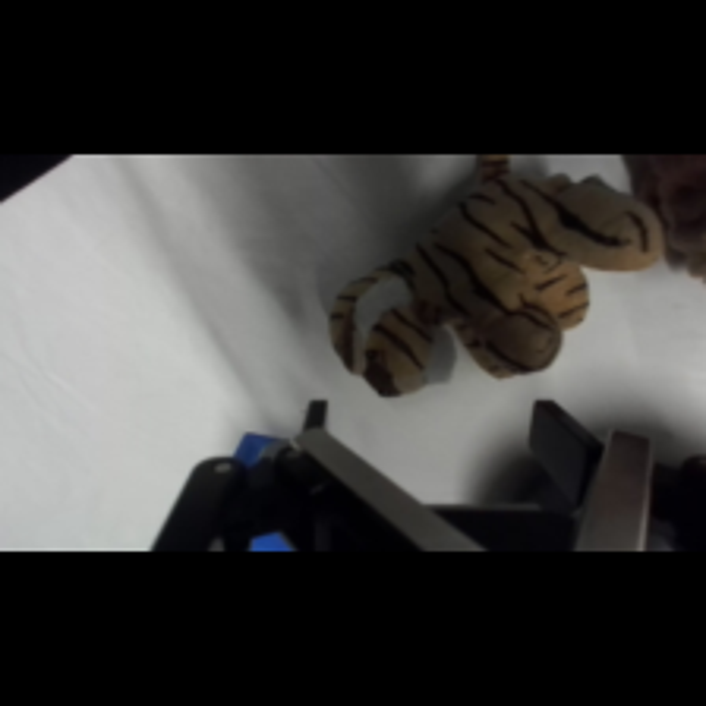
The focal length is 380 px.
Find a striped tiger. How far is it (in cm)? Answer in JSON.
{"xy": [502, 269], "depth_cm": 15.5}
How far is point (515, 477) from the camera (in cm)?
25.1
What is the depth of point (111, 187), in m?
0.202
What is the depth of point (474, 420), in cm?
24.0
